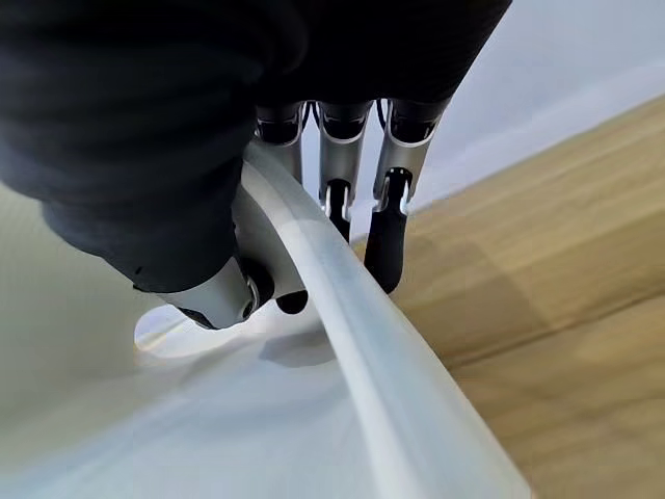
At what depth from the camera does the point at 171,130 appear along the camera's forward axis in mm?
51

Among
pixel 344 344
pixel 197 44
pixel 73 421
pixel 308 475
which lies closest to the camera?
pixel 197 44

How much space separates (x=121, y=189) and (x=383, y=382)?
2.27 inches

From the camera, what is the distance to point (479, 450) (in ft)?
0.21

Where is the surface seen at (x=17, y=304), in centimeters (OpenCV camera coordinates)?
(-13.6, 1.8, 14.9)

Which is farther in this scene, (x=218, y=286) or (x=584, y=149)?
(x=584, y=149)

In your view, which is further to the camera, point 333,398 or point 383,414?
point 333,398

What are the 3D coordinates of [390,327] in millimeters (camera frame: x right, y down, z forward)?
(16, 13, 70)

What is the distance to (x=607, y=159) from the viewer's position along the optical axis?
0.582 feet

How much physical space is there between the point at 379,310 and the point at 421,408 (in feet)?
0.07

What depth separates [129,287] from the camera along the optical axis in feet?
0.58

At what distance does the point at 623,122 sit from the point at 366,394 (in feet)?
0.72

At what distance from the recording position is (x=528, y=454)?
6.44 inches

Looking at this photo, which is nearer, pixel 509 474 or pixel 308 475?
pixel 509 474

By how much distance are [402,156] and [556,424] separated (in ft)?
0.50

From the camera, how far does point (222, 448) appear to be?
0.456ft

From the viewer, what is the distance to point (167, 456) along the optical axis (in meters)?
0.14

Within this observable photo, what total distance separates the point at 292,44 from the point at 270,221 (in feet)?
0.14

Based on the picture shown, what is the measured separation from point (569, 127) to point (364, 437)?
0.20 meters

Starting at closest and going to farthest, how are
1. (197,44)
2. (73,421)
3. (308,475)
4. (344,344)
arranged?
(197,44), (344,344), (308,475), (73,421)

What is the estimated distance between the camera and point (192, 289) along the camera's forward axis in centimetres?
8.4

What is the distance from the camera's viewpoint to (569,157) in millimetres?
185

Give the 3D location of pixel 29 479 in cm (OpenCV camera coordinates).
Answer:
(-12.8, 9.6, 14.4)
